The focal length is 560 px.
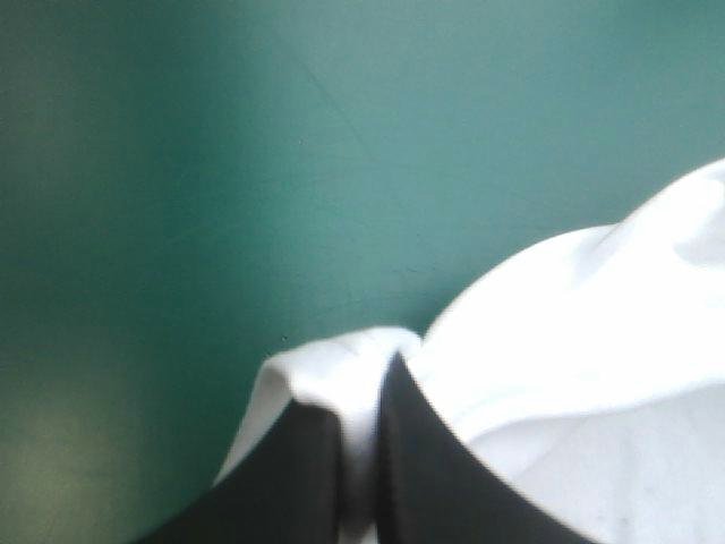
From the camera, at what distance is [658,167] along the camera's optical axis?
38.9cm

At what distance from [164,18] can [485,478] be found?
1.285 feet

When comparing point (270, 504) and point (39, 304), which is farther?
point (39, 304)

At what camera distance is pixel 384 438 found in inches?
3.42

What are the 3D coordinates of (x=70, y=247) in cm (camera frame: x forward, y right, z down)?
(33.8, -17.2, 0.2)

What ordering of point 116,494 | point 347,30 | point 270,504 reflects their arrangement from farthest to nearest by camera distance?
point 347,30 > point 116,494 > point 270,504

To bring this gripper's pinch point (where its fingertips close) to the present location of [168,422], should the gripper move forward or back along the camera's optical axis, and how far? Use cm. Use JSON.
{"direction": "forward", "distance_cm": 19.9}

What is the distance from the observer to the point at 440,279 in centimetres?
35.5

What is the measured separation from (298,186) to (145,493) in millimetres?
197

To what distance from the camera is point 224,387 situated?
32.6 centimetres

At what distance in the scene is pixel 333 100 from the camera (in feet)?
1.248

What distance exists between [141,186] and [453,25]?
0.243 metres

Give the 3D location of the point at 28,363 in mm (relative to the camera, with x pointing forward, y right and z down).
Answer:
(322, -187, 68)

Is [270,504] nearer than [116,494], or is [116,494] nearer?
[270,504]

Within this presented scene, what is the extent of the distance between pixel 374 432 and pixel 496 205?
0.293 meters

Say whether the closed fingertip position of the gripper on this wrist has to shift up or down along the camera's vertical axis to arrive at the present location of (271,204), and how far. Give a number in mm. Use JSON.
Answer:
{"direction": "up", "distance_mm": 57}

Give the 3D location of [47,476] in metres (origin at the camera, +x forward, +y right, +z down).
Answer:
(0.309, -0.170, 0.127)

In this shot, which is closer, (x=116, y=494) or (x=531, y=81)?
(x=116, y=494)

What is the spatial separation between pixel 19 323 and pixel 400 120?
0.264 m

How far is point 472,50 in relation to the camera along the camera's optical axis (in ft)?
1.314

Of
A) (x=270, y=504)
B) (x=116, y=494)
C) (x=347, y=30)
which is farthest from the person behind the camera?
(x=347, y=30)

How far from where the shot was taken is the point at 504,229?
367mm

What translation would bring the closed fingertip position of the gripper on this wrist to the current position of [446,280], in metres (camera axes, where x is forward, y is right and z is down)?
(0.235, 0.055, -0.008)

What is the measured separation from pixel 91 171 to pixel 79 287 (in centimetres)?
7.3

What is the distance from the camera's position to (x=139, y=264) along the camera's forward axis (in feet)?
1.113

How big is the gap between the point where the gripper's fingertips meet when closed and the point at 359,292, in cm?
22.8

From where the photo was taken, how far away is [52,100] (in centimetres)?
36.1
